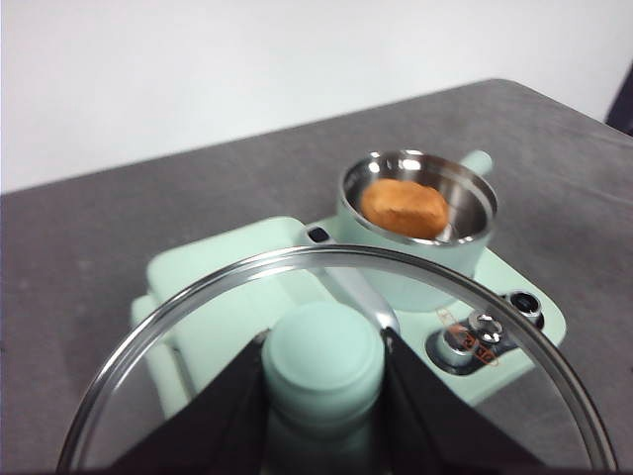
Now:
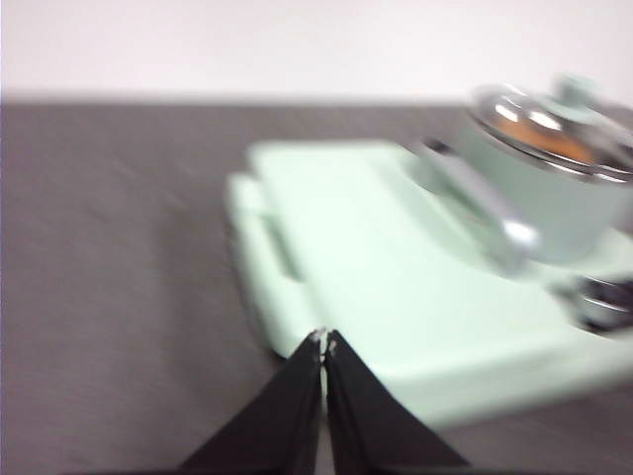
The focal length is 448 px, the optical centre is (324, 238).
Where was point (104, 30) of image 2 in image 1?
out of view
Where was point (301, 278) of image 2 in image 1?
hidden
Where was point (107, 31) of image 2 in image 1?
out of view
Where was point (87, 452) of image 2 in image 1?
out of view
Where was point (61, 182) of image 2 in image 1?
out of view
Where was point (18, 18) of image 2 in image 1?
out of view
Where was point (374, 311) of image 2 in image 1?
hidden
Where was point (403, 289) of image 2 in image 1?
hidden
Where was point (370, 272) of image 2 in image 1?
hidden
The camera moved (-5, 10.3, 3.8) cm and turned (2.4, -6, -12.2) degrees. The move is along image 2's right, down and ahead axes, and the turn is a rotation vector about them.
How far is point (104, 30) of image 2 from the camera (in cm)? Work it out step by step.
Same point in image 1: out of view, so can't triangulate
Depth by eye ≈ 59.6 cm
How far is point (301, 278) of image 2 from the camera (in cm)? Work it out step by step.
Same point in image 1: hidden, so can't triangulate
Depth by eye ≈ 28.5 cm
